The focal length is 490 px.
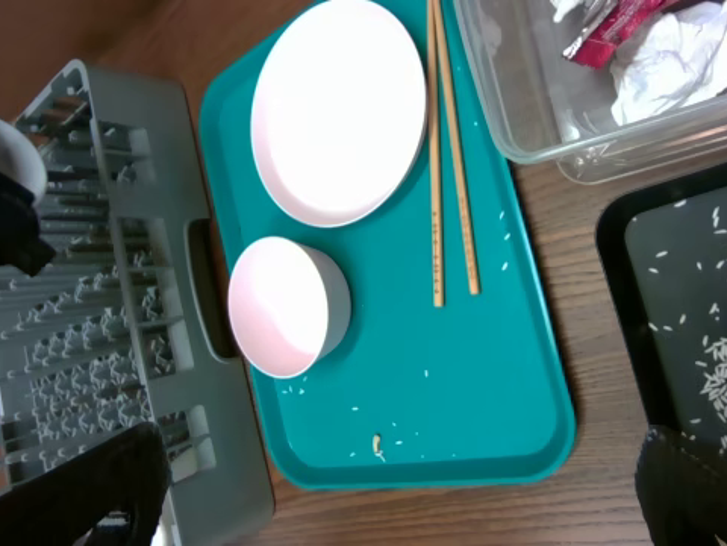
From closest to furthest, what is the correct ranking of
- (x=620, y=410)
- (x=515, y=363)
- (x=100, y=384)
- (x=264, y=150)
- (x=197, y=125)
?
(x=620, y=410), (x=515, y=363), (x=264, y=150), (x=197, y=125), (x=100, y=384)

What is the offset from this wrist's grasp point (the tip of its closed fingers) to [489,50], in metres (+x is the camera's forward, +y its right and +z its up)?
(0.153, 0.058, 0.149)

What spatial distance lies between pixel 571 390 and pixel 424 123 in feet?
0.722

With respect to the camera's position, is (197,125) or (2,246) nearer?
(2,246)

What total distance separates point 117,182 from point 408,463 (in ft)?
1.183

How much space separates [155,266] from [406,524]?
0.328 metres

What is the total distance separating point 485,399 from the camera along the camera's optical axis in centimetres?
36.4

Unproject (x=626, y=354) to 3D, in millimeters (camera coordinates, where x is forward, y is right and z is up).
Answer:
(305, 170, -52)

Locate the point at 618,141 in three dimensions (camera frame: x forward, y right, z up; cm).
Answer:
(28.3, 15.4, 7.9)

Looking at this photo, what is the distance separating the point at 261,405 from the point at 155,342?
116mm

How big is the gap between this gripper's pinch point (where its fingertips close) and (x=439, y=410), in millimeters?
307

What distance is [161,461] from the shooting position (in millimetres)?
99

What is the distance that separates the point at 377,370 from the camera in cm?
42.1

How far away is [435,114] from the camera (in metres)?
0.372

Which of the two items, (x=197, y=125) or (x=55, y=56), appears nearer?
(x=197, y=125)

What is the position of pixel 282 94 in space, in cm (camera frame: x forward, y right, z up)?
(45.2, -7.3, 16.2)

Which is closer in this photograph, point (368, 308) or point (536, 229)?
point (536, 229)

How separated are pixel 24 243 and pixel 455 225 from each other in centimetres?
30.7

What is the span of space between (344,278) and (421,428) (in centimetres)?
14.1

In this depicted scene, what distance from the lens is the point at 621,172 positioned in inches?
11.80

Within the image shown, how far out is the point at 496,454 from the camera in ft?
1.188

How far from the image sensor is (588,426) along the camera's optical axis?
322mm

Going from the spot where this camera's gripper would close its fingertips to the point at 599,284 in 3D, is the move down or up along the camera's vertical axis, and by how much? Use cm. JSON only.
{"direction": "up", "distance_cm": 2.7}

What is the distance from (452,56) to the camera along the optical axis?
364mm

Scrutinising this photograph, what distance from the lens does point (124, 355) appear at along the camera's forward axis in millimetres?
630

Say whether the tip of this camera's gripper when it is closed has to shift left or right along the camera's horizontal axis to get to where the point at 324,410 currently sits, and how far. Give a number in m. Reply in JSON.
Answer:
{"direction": "left", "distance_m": 0.042}

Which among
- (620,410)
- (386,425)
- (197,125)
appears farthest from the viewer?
(197,125)
